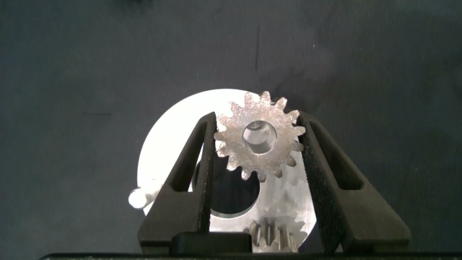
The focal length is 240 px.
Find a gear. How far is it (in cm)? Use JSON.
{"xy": [260, 151], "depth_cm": 10.8}
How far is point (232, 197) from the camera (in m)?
0.176
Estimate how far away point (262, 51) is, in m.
0.165
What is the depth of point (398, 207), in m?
0.160
